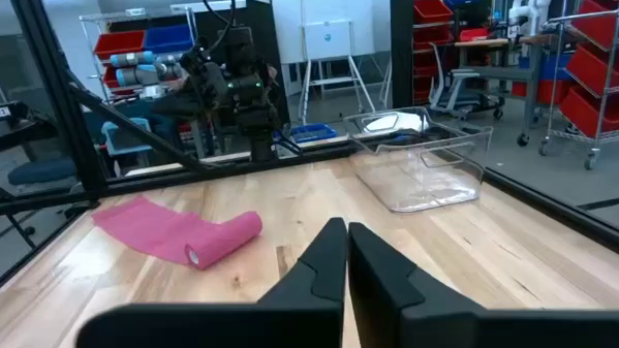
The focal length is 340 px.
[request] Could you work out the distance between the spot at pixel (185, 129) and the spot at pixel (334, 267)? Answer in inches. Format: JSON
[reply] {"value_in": 107.4}
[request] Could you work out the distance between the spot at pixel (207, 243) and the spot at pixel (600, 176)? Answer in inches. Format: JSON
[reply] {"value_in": 113.3}
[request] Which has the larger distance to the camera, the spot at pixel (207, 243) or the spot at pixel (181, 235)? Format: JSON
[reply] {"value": "spot at pixel (181, 235)"}
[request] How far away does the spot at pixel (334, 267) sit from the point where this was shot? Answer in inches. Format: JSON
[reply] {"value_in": 2.8}
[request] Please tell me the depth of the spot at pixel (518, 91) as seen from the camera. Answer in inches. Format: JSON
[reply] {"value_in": 124.3}
